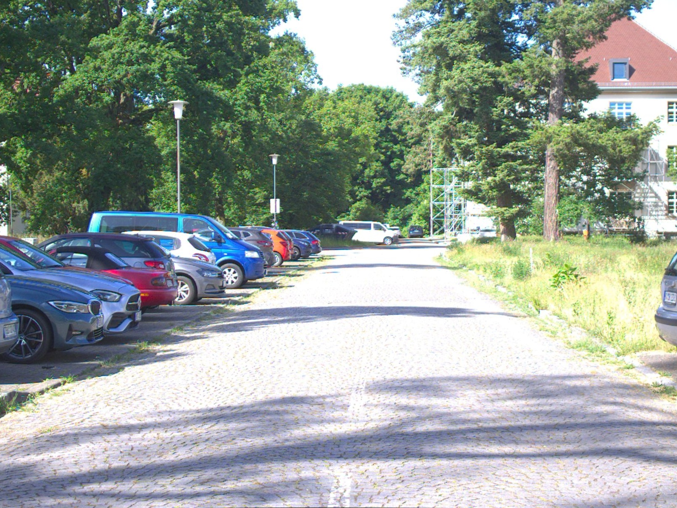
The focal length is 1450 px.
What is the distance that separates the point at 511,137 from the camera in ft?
256

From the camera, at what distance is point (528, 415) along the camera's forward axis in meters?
12.0

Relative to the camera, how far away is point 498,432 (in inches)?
434

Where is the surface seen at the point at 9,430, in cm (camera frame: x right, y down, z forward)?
(-259, 139, 1140)

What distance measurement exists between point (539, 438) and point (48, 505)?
3.93 m

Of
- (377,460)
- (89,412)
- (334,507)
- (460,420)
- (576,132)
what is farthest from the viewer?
(576,132)

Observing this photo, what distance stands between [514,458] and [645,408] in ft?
11.0

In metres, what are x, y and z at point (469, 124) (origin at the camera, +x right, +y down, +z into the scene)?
(7.14, -7.03, 79.16)

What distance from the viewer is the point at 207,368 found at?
635 inches

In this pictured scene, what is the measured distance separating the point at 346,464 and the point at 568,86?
6992 centimetres

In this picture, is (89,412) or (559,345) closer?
(89,412)

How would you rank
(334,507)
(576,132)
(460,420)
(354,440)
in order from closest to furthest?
(334,507) < (354,440) < (460,420) < (576,132)

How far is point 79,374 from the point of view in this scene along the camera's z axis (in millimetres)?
15646

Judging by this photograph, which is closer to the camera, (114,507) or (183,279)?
(114,507)

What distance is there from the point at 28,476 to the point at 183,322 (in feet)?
49.9

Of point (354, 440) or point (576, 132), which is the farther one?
point (576, 132)

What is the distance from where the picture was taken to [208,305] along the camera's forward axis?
29.9 meters

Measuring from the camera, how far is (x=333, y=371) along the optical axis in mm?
15453

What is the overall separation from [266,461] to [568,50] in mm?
70110

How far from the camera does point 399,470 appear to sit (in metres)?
9.21

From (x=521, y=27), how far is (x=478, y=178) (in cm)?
837

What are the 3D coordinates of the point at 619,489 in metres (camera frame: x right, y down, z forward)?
(1.68, 1.40, 8.72)

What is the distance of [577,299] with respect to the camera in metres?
27.0
